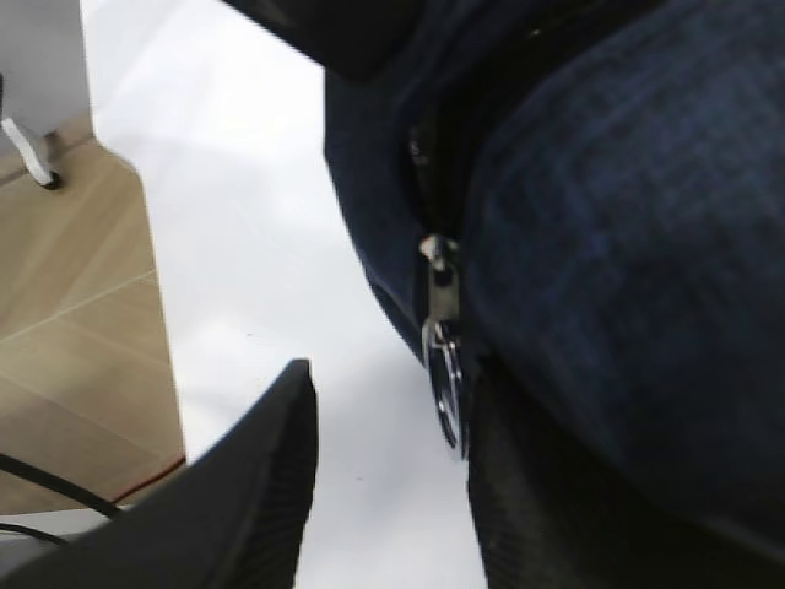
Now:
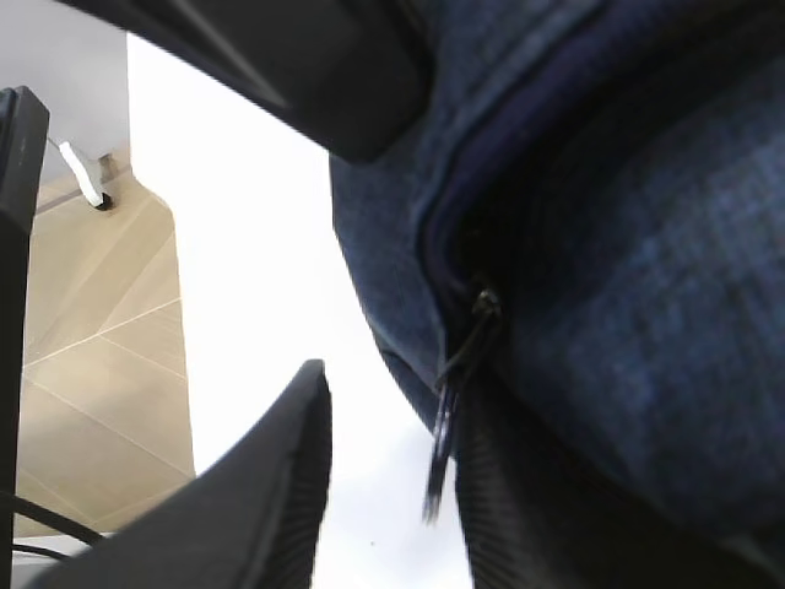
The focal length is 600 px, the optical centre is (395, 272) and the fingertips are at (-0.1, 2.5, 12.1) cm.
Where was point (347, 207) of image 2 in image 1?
[342, 129]
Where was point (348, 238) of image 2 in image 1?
[340, 160]
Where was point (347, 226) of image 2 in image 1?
[340, 147]
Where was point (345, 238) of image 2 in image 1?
[336, 160]
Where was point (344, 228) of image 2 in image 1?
[336, 150]
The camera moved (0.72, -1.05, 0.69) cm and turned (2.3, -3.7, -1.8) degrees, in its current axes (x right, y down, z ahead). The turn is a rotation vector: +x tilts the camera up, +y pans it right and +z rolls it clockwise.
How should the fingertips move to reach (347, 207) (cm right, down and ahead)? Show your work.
Match in image 1: (342, 129)
Lens distortion: small
Without the rotation = (342, 129) rotated by (-2.3, 3.7, 1.8) degrees = (385, 154)
Disparity in y = 154 - 207 = -53 px
Pixels from centre = 154 - 272 = -118 px
Depth = (focal length * move down - pixels from centre * move ahead) / disparity = (600 * (-1.05) - (-118) * 0.69) / (-53) = (-630 - (-81.42)) / (-53) = -548.58 / (-53) = 10.4 cm
Right of the camera = (x - centre x) * depth / focal length = (347 - 395) * 10.4 / 600 = -0.8 cm
Down from the camera = (y - centre y) * depth / focal length = (207 - 272) * 10.4 / 600 = -1.1 cm
From the fingertips = (right, down, depth) - fingertips = (-0.8, -1.1, 10.4) - (-0.1, 2.5, 12.1) = (-0.7, -3.6, -1.7) cm
Between the fingers? no
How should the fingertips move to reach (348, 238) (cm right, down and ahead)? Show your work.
Match in image 1: (340, 160)
Lens distortion: small
Without the rotation = (340, 160) rotated by (-2.3, 3.7, 1.8) degrees = (382, 184)
Disparity in y = 184 - 238 = -54 px
Pixels from centre = 184 - 272 = -88 px
Depth = (focal length * move down - pixels from centre * move ahead) / disparity = (600 * (-1.05) - (-88) * 0.69) / (-54) = (-630 - (-60.72)) / (-54) = -569.28 / (-54) = 10.5 cm
Right of the camera = (x - centre x) * depth / focal length = (348 - 395) * 10.5 / 600 = -0.8 cm
Down from the camera = (y - centre y) * depth / focal length = (238 - 272) * 10.5 / 600 = -0.6 cm
From the fingertips = (right, down, depth) - fingertips = (-0.8, -0.6, 10.5) - (-0.1, 2.5, 12.1) = (-0.7, -3.1, -1.6) cm
Between the fingers? no
